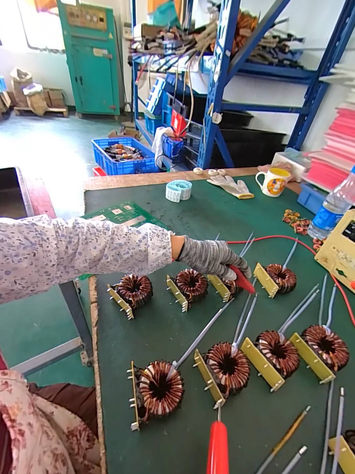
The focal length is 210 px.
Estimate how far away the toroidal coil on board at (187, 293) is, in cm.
45.6
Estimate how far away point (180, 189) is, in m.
0.763
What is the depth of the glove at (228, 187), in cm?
89.8
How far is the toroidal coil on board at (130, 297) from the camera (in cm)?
43.2
